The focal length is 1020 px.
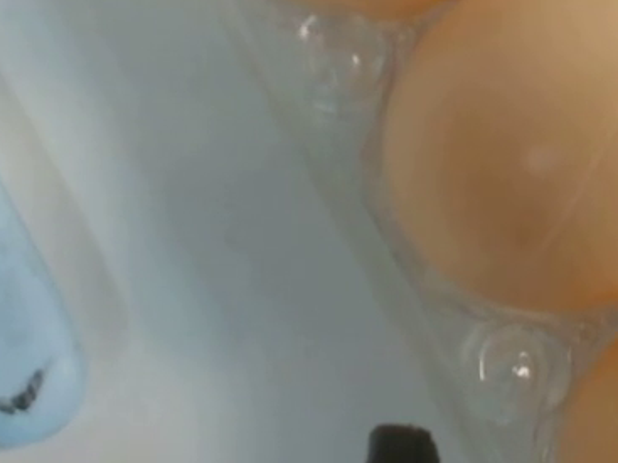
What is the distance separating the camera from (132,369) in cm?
17.7

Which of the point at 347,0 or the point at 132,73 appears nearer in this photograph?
the point at 347,0

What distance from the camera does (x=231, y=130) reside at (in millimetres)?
187

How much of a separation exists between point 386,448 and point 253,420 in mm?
72

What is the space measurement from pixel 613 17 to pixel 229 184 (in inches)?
3.21

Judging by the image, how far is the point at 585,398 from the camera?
0.133 meters

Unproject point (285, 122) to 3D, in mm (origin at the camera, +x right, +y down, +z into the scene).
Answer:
(-4, -20, 186)

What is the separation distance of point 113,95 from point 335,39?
0.041 metres

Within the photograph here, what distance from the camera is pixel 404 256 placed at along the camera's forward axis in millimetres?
179

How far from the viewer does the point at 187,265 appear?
0.595 ft

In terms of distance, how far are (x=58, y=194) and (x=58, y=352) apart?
1.19 inches

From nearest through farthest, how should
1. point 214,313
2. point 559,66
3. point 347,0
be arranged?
point 559,66 < point 347,0 < point 214,313

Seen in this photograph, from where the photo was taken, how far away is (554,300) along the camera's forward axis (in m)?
0.132

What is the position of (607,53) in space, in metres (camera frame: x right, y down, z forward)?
(0.035, -0.021, 0.121)

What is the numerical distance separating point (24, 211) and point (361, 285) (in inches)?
2.37

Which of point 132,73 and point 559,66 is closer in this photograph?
point 559,66

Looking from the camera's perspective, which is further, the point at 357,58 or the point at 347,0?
the point at 357,58

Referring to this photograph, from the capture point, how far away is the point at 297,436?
0.571 ft

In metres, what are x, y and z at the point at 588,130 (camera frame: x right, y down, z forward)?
(0.033, -0.012, 0.120)

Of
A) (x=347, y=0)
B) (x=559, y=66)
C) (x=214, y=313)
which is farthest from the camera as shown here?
(x=214, y=313)

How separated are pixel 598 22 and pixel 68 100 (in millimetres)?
102

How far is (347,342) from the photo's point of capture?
0.177 metres

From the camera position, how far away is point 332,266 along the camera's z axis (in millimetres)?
180
